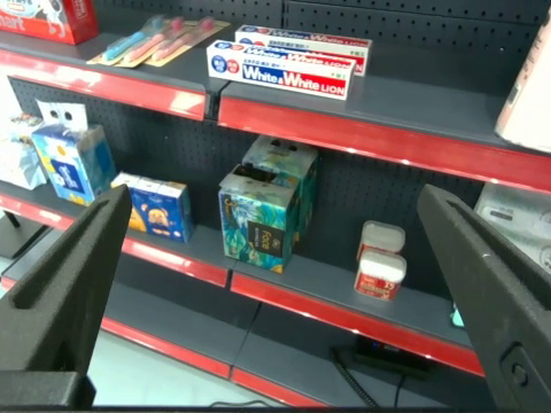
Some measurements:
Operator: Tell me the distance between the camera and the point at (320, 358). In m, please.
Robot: 0.99 meters
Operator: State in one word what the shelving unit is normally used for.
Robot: Display
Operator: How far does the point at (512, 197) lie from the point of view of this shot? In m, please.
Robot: 0.73 meters
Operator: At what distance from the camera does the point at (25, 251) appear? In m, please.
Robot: 1.13 meters
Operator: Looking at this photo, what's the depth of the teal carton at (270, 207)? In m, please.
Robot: 0.66 meters
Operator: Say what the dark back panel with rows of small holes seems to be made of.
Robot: Painted metal
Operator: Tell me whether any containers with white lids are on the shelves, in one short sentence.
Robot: Yes, there are containers with white lids on the middle shelf.
